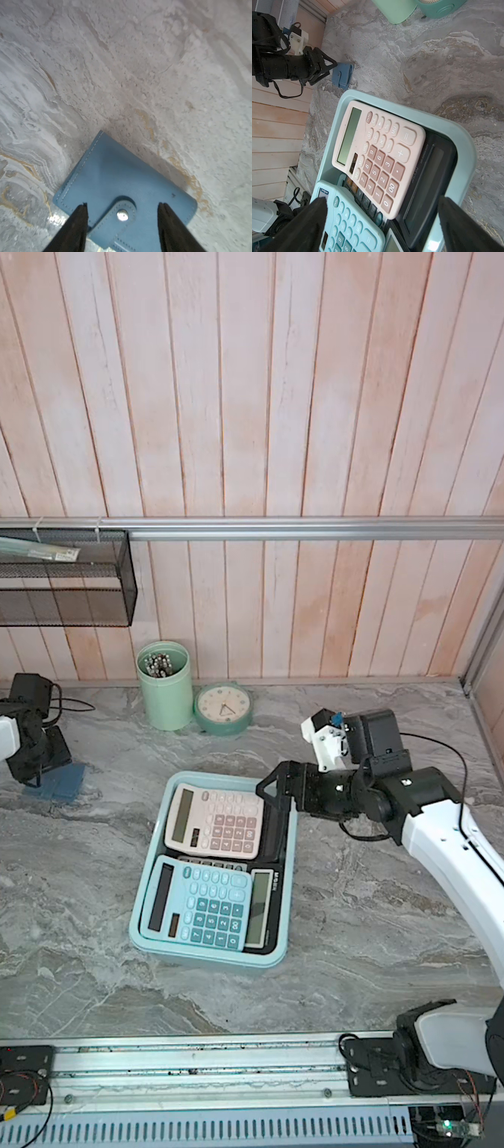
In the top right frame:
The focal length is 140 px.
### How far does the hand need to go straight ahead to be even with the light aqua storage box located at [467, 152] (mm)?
approx. 34 mm

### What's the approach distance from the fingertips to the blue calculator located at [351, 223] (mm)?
approx. 65 mm

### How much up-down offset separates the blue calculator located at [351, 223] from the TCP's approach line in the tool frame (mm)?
131 mm down

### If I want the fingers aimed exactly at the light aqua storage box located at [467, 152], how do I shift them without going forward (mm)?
70 mm right / 15 mm up

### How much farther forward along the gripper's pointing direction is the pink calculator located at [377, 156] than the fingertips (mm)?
approx. 98 mm

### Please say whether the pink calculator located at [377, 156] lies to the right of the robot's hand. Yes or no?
no

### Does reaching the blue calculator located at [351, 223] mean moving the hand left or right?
left

